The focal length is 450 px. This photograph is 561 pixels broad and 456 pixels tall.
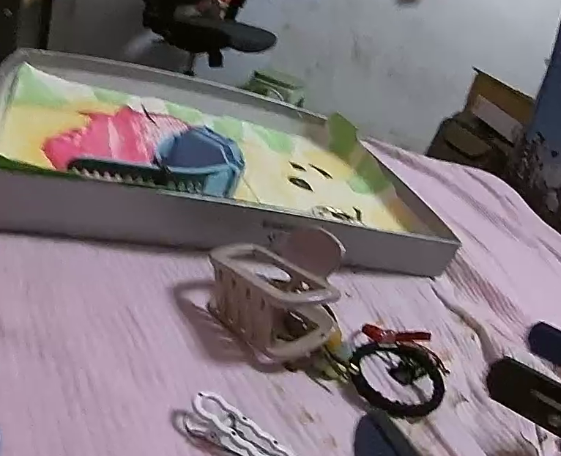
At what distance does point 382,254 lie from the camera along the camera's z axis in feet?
1.018

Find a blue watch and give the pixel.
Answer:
(184, 160)

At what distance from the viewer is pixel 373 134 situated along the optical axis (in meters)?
2.717

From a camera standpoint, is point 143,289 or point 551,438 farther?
point 551,438

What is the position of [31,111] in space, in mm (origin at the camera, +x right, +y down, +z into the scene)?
(-189, -98, 309)

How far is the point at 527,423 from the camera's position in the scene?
0.242 m

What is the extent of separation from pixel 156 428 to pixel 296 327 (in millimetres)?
80

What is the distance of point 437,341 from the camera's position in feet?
0.919

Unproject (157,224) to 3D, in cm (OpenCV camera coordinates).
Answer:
(-6.2, -0.2, 22.5)

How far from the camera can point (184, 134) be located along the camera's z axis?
285 mm

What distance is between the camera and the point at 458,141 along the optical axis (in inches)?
64.18

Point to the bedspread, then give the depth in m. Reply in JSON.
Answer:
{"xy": [37, 365], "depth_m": 0.137}

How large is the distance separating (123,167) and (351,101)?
8.105ft

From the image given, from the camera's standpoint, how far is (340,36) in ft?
7.523

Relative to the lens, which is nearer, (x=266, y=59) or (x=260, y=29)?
(x=260, y=29)

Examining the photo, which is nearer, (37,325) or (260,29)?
(37,325)

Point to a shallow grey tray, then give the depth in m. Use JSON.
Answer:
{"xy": [213, 229], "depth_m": 0.241}

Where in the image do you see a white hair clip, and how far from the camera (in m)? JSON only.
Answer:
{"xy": [257, 449], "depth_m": 0.140}

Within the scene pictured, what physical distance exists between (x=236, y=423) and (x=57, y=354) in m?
0.071

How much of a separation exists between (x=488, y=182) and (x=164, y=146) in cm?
69.8

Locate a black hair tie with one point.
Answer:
[400, 383]

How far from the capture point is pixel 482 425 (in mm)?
231
